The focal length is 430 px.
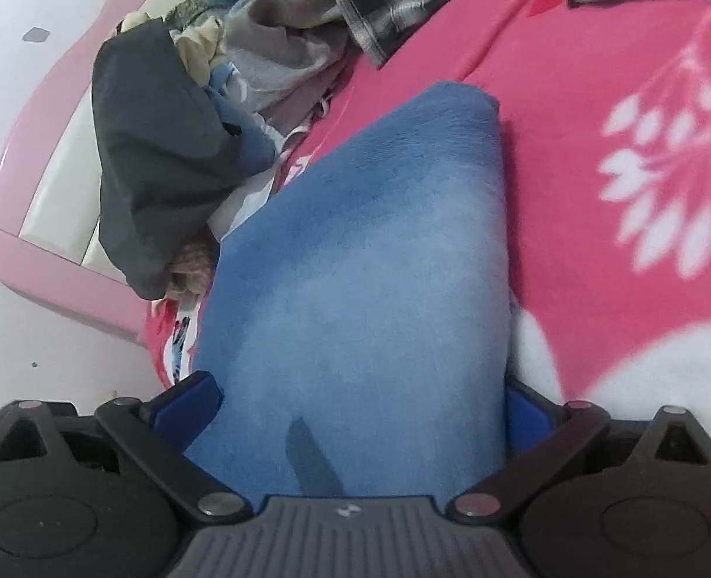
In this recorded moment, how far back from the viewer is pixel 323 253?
0.207 metres

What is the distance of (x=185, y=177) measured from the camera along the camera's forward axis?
1.473 ft

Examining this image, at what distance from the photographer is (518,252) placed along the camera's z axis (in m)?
0.158

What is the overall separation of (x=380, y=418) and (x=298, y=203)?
0.141 metres

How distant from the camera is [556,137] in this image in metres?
0.159

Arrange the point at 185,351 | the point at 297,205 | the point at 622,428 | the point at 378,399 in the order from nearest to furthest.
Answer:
the point at 622,428, the point at 378,399, the point at 297,205, the point at 185,351

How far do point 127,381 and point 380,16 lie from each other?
3.654 ft

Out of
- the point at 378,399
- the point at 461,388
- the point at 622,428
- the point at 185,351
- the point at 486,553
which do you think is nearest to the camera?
the point at 486,553

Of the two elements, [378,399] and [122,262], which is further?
[122,262]

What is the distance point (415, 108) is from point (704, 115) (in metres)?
0.125

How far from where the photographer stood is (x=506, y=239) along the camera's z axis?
0.497 ft

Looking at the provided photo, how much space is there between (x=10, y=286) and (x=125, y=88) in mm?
778

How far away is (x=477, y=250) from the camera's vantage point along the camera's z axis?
0.143m

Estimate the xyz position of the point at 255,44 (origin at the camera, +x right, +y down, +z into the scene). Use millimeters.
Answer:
(-100, -248, 384)

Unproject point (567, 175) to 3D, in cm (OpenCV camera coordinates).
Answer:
(8.1, -4.3, 14.9)

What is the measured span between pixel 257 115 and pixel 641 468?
0.518m

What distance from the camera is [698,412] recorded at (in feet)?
0.268

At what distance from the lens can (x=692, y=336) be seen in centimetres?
9.0

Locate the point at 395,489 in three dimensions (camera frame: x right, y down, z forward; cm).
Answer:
(1.2, 6.2, 12.4)

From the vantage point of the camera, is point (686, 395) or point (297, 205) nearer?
point (686, 395)

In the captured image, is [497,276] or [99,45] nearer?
[497,276]

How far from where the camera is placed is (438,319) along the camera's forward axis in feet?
0.454

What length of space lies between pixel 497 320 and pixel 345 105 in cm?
33.2
